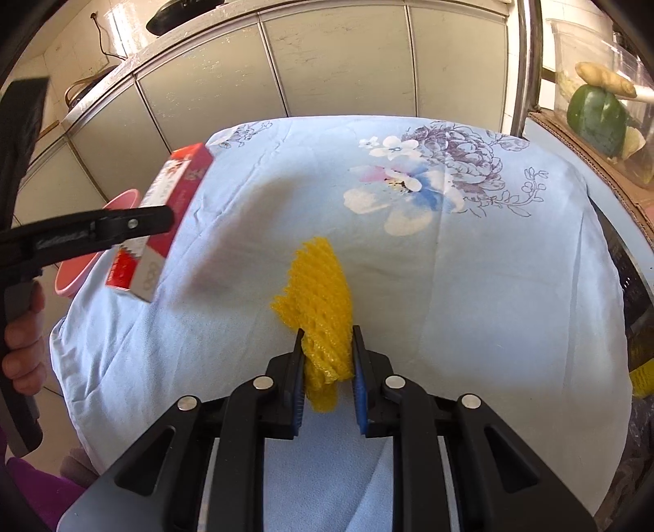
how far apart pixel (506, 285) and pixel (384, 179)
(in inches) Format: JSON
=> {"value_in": 5.3}
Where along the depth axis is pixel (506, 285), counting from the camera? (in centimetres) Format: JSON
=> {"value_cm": 12.9}
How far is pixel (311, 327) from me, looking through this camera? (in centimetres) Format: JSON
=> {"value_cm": 11.3}
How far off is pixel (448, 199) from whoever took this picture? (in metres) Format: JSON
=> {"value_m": 0.181}
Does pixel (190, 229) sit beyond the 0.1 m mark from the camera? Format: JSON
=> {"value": true}
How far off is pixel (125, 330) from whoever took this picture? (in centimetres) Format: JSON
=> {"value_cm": 15.9}
